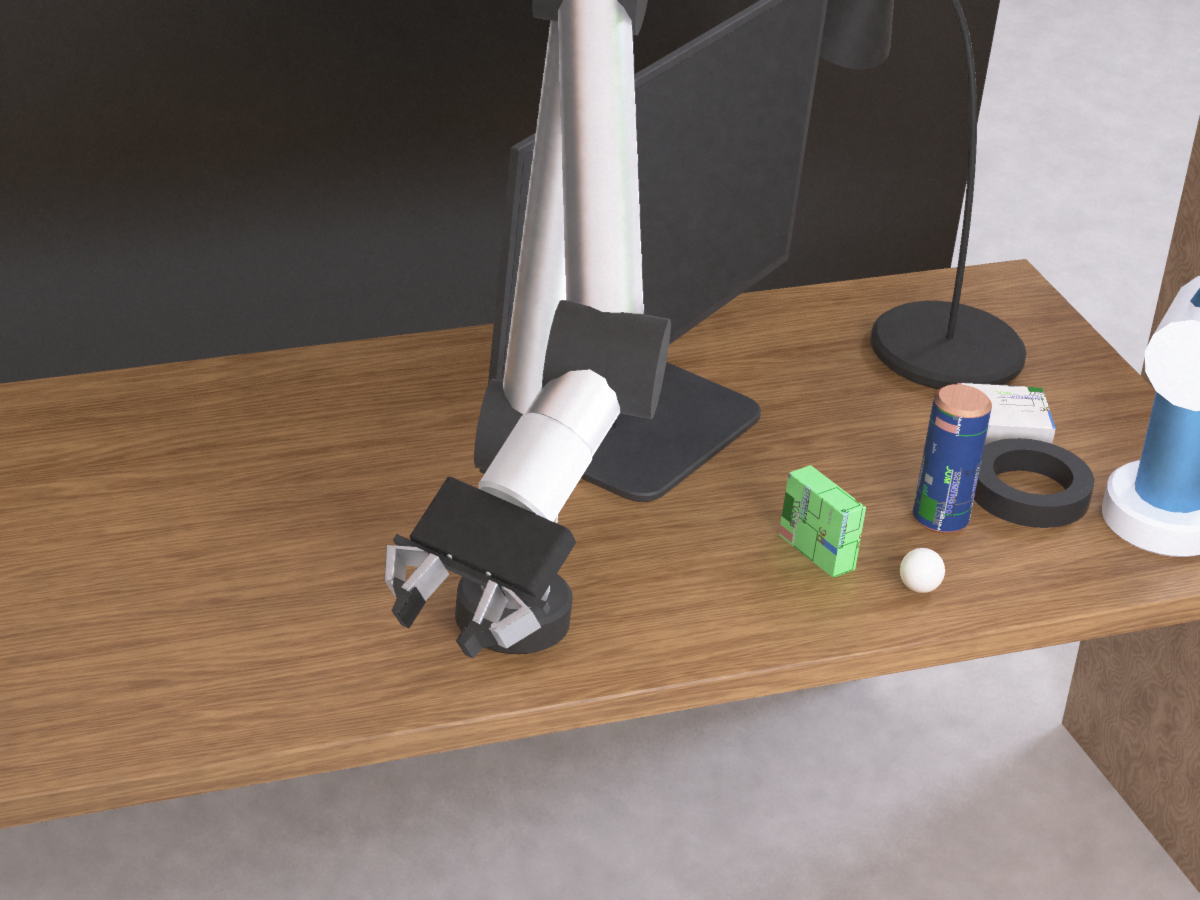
The can — how wide is it in reality? Answer in a sentence.
Answer:
That'd be about 0.05 m.
At what distance from the camera does the roll of tape appear? Answer in a sentence.
Answer:
It's 2.94 m away.
How long is the can, measured along its longest visible side? Answer in a sentence.
Answer:
It measures roughly 0.14 m.
Grasp planning: width of the roll of tape? Tell me briefly.
Answer:
Somewhere near 0.11 m.
Edge to edge, how wide is the box @ (822, 521)? Answer in a sentence.
Answer:
I'd put it at 0.08 m.
Tell me the distance between the can @ (952, 458) and the ball @ (922, 570). Answer in a sentence.
Answer:
They're about 0.12 m apart.
